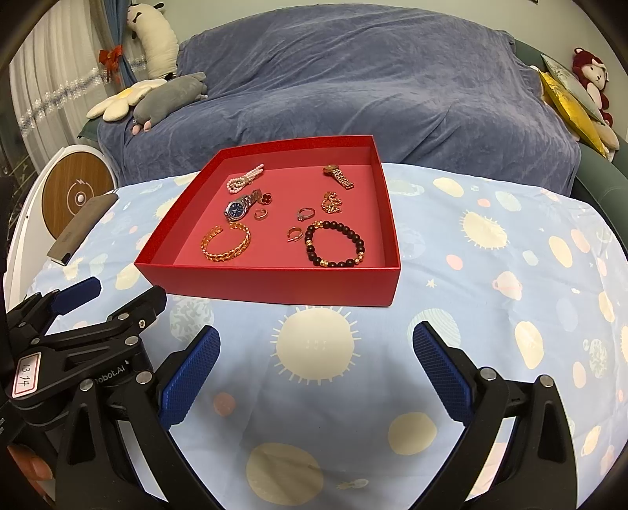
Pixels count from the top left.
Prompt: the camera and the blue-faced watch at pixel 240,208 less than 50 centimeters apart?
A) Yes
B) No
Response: A) Yes

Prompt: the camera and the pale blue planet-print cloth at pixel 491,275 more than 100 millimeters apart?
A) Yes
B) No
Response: A) Yes

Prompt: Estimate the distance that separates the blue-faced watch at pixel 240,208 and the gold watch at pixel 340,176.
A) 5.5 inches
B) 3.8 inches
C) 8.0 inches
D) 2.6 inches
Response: A) 5.5 inches

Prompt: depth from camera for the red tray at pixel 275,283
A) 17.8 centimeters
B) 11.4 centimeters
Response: A) 17.8 centimeters

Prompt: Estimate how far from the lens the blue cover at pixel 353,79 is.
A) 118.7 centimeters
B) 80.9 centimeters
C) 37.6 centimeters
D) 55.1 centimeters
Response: B) 80.9 centimeters

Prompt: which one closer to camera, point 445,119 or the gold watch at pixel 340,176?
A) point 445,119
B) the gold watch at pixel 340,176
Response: B) the gold watch at pixel 340,176

